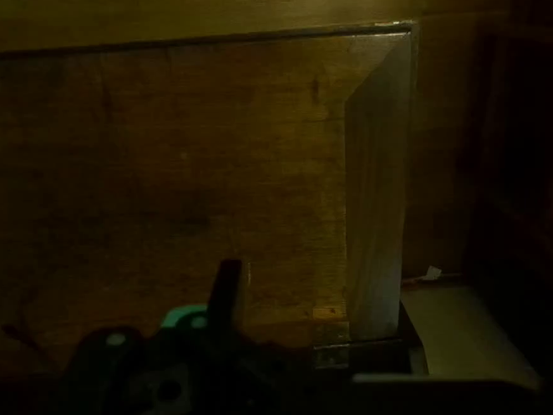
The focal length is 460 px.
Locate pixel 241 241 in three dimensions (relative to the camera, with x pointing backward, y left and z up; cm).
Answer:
(-47.1, 3.6, -3.5)

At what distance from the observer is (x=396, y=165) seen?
0.447 metres

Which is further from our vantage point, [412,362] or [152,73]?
[412,362]

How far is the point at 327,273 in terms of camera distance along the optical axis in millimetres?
495

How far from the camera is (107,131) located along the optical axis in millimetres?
416

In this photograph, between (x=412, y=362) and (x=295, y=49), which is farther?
(x=412, y=362)

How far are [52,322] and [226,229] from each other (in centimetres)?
21.8

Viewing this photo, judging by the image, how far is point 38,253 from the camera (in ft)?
1.517

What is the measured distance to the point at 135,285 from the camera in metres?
0.485

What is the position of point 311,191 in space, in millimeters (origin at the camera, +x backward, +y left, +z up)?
(-453, -34, 15)

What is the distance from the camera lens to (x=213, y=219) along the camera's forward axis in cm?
45.9

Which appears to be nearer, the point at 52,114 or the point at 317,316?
the point at 52,114

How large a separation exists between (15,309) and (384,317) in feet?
1.304

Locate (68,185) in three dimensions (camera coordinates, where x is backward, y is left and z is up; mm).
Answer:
(-435, 193, 20)

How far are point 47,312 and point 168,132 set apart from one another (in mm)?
241

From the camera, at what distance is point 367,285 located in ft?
1.658

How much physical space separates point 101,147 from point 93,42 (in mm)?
88

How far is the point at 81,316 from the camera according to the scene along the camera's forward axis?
49.7 centimetres

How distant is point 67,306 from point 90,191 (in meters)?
0.138

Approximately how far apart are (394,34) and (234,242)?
0.801ft

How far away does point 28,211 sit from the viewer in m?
0.444
